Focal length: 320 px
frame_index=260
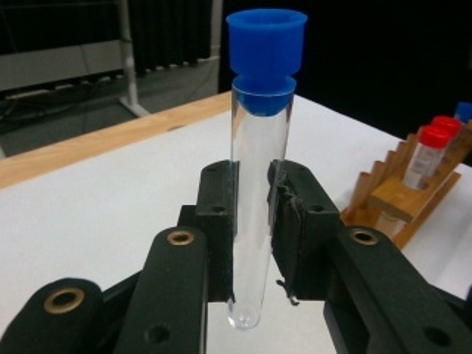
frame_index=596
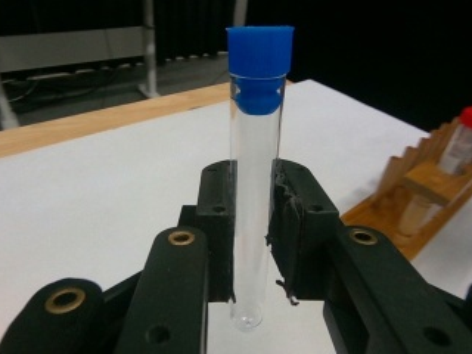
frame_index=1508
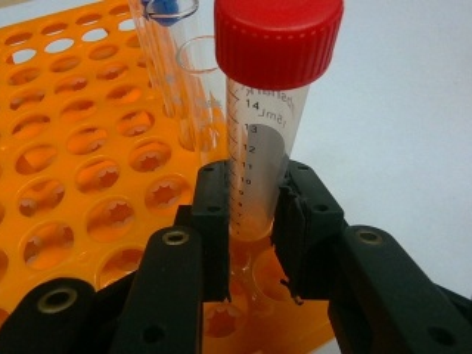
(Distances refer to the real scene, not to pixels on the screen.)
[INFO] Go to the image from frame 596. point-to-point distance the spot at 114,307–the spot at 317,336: 8 inches.
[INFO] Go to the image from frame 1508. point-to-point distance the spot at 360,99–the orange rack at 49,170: 8 inches.
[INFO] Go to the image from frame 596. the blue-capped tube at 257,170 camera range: 3 inches.
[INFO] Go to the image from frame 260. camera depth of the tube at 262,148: 3 inches.
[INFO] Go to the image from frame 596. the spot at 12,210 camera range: 11 inches.
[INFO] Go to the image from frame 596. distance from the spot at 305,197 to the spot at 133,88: 83 inches.
